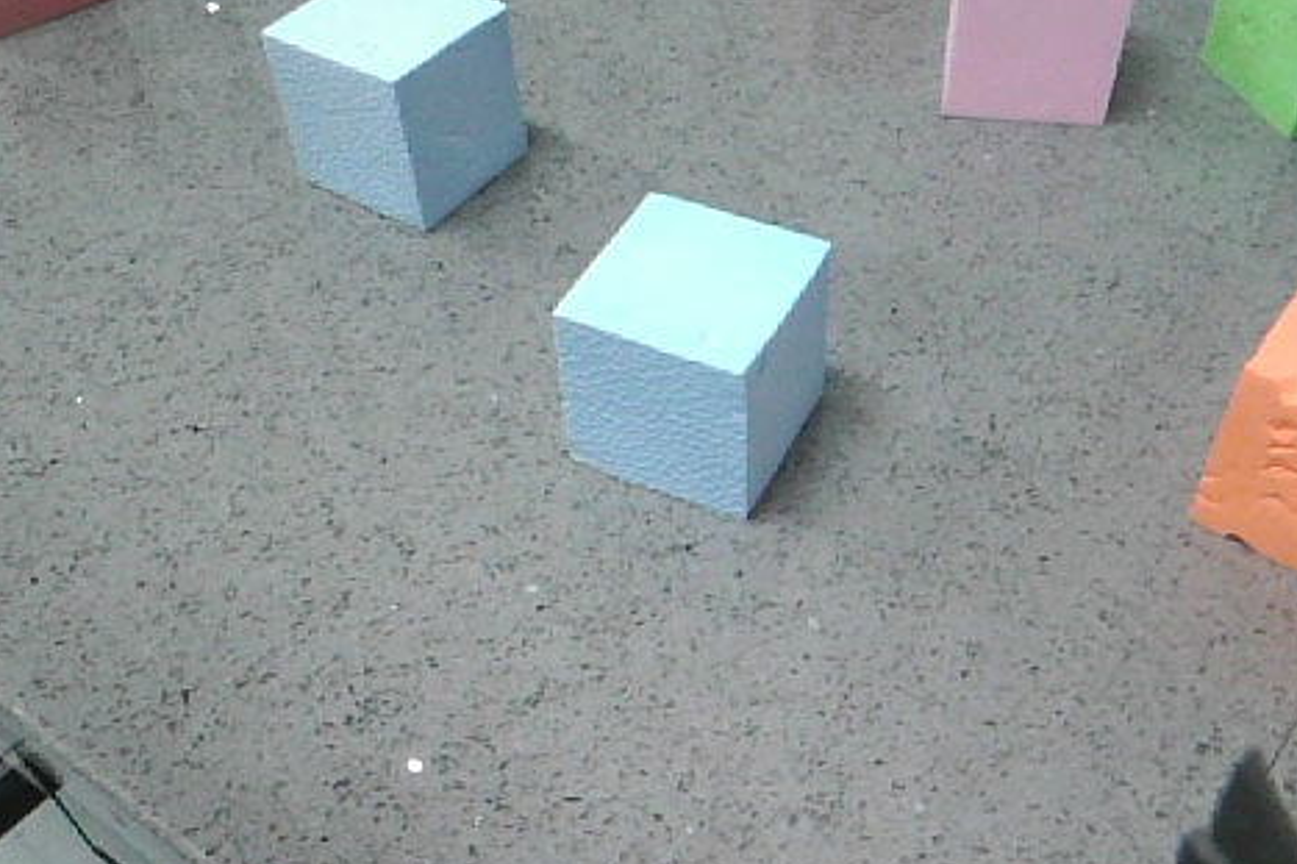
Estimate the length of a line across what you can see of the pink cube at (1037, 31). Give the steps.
True size ≈ 6.2 cm
Edges: (950, 26), (1122, 37)
Size in pixels = √((1122 − 950)² + (37 − 26)²) = 172 px
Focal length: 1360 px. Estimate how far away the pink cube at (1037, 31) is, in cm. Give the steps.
Depth = focal length × true size ÷ size in pixels = 1360 × 6.2 ÷ 172 = 49.0 cm
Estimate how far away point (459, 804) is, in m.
0.346
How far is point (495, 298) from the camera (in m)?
0.470
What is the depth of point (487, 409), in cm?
43.6
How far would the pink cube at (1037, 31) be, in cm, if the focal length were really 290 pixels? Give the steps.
Depth = focal length × true size ÷ size in pixels = 290 × 6.2 ÷ 172 = 10.5 cm
